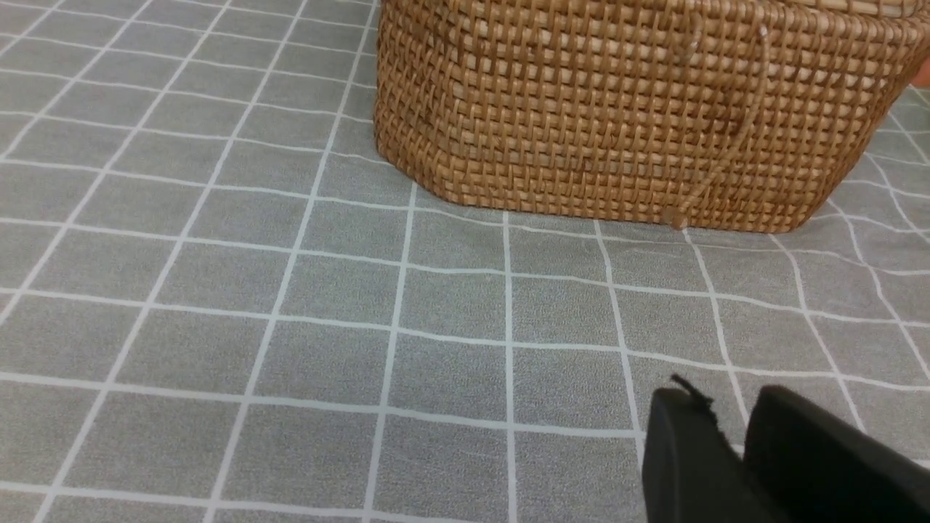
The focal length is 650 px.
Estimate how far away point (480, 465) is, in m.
0.230
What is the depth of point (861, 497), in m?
0.087
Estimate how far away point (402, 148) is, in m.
0.336
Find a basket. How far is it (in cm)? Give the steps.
Position in the image: (683, 113)
Opposite edges: (374, 116), (883, 116)
Apparent size = 883 - 374 = 509 px
Real size: about 24.7 cm
Distance from the camera = focal length * real size / apparent size = 650 * 24.7 / 509 = 31.5 cm
